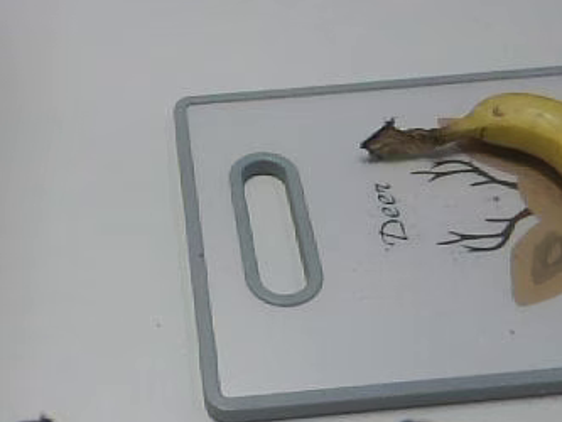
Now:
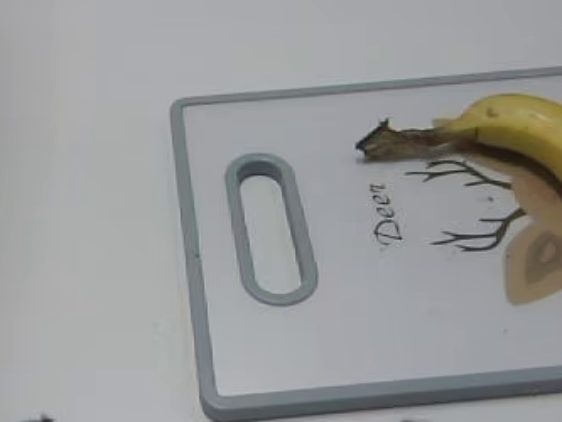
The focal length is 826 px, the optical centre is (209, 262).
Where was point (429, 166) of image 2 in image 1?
[435, 165]
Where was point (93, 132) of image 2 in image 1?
[96, 131]
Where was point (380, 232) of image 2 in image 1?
[385, 232]
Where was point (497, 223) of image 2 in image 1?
[503, 223]
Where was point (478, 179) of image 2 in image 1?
[484, 179]
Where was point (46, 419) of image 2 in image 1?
[45, 419]
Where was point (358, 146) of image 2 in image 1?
[363, 145]
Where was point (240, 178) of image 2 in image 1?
[244, 177]
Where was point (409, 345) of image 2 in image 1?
[414, 346]
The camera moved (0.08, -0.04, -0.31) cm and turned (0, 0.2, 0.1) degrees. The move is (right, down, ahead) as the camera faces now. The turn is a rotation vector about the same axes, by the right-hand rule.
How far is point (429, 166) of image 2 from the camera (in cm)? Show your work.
Same point in image 1: (435, 165)
Lens distortion: small
With the camera's turn undone = (435, 165) rotated by (0, -0.2, -0.1) degrees = (432, 165)
Shift in x = 432 - 429 = 3 px, too small to triangulate
Depth ≈ 47.8 cm
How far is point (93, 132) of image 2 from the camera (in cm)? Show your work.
Same point in image 1: (96, 131)
Lens distortion: small
With the camera's turn undone = (96, 131) rotated by (0, -0.2, -0.1) degrees = (93, 131)
Shift in y = 131 - 132 = -1 px, too small to triangulate
Depth ≈ 51.0 cm
